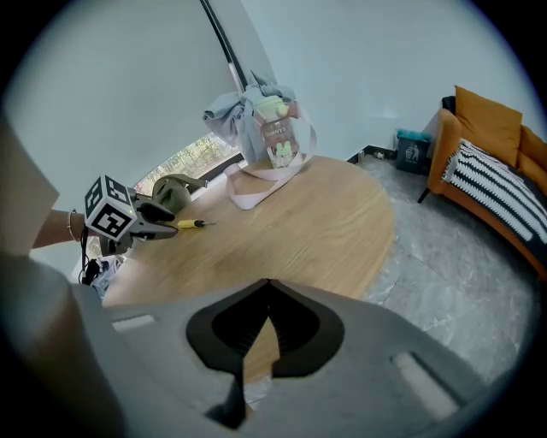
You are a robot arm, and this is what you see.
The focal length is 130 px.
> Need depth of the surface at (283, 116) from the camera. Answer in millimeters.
Around 240 millimeters
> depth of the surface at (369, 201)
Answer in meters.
Around 0.180 meters
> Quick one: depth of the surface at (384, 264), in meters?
Around 0.117 meters
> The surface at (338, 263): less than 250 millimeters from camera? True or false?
True
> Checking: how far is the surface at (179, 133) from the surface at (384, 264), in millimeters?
Around 847 millimeters
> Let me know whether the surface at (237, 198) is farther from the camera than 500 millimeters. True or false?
False
